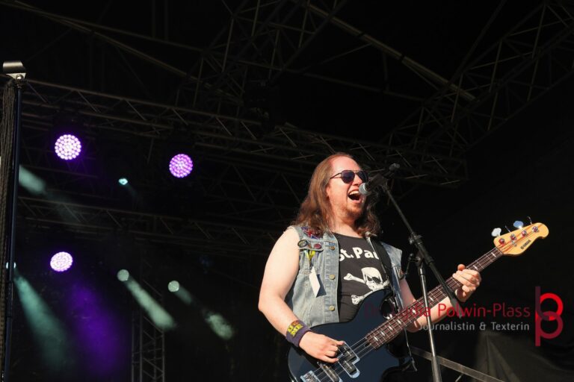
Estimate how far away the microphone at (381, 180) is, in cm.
390.0
